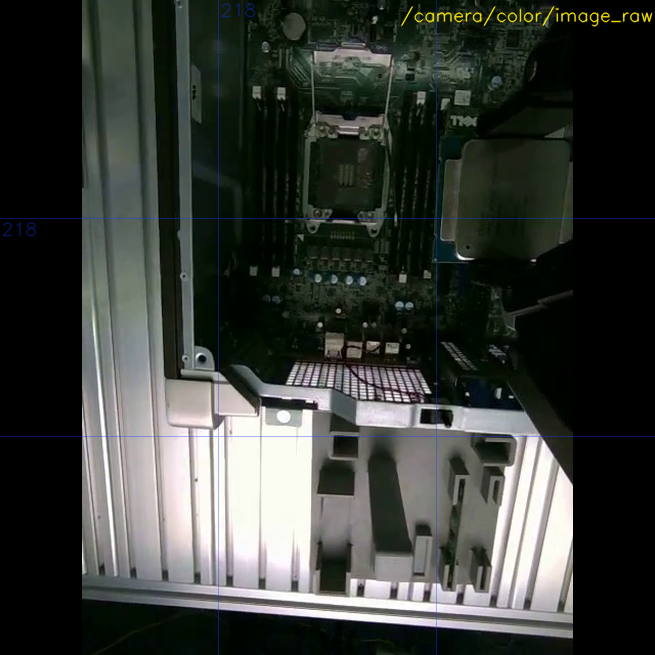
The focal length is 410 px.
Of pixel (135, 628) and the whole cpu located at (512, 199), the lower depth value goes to the whole cpu located at (512, 199).
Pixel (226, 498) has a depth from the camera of 45.4 cm.
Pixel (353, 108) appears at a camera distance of 33.3 cm.
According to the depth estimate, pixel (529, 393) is 10.2 cm from the camera.
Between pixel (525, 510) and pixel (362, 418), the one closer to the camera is pixel (362, 418).
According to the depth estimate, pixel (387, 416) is 24.2 cm from the camera.
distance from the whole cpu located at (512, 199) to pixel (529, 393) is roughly 7.3 cm
